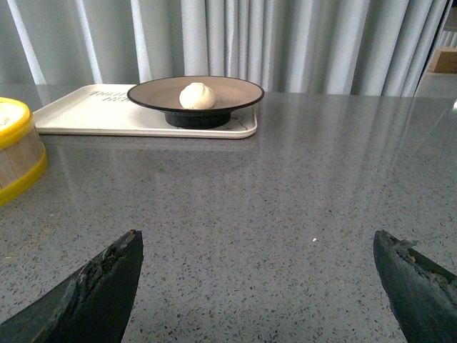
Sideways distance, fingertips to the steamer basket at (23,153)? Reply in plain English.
Around 9.0 inches to the left.
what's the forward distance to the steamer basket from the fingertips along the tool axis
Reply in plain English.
About 7.7 inches.
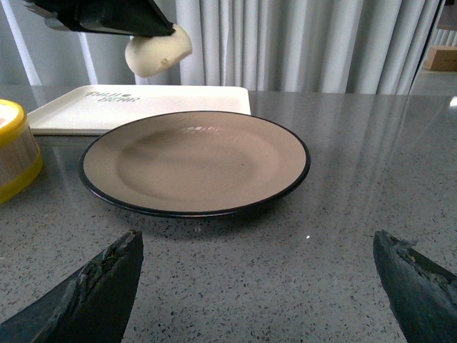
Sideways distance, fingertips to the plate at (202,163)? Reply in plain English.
Around 1.5 inches to the left.
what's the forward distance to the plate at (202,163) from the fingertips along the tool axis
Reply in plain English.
About 8.3 inches.
